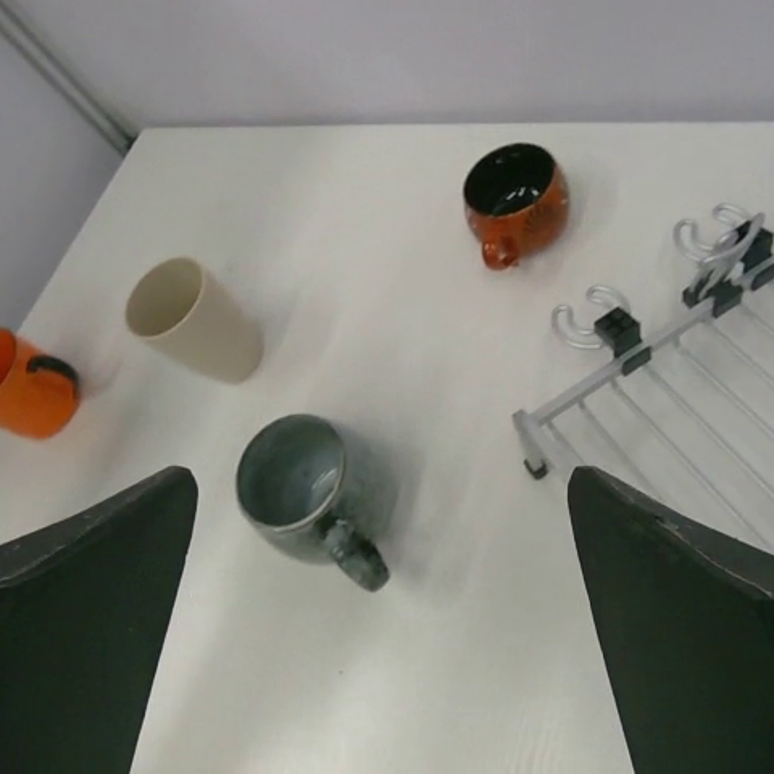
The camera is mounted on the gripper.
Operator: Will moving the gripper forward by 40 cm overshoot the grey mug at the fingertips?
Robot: Yes.
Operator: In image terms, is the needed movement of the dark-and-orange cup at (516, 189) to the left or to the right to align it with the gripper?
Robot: left
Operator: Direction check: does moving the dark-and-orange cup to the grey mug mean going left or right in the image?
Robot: left
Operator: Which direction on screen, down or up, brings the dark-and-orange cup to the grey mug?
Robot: down
